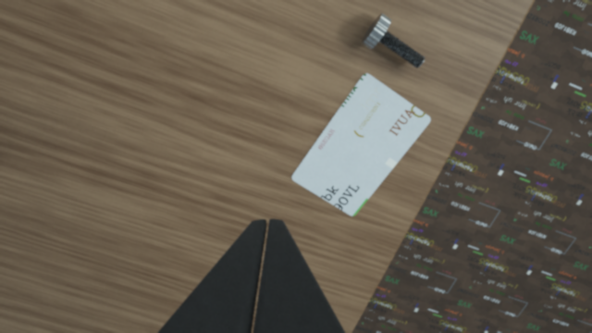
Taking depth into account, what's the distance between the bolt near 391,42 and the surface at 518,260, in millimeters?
1424 millimeters

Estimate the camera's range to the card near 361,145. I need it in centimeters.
24.1 centimeters

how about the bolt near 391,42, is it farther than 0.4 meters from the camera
nope

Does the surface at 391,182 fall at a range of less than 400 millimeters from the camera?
yep

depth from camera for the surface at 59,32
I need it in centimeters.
22.1 centimeters

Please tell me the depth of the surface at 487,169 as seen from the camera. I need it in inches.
47.9 inches

